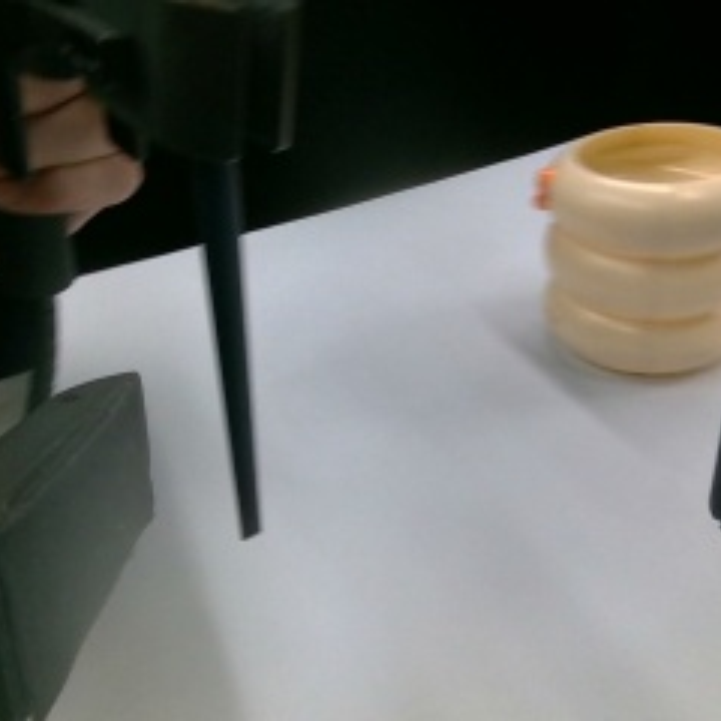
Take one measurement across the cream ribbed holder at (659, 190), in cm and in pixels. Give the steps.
Physical size ≈ 12.7 cm
Edge pixels: (659, 124), (659, 374)
Size in the image = 374 - 124 = 250 px
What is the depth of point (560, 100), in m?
0.981
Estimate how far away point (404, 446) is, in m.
0.307
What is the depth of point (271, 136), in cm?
10.8
